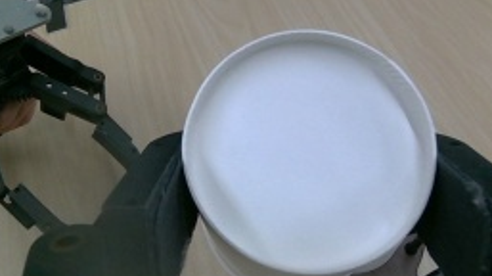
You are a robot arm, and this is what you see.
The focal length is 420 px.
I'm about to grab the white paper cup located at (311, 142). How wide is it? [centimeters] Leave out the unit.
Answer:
5.1
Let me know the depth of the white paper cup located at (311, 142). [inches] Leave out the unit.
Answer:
3.4
